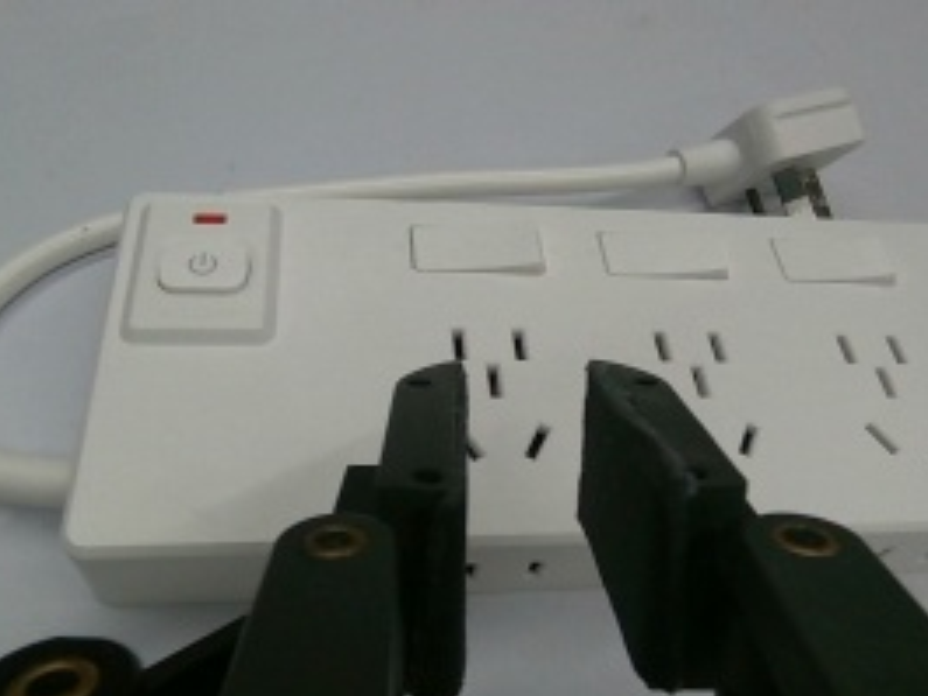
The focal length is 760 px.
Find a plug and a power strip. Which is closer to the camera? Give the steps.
Plug: at (796, 131), depth ≈ 19.8 cm
Power strip: at (842, 337), depth ≈ 17.2 cm
Compare the depths: 17.2 < 19.8
Answer: power strip
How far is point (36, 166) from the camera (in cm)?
20.0
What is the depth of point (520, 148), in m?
0.229
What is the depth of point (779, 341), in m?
0.169
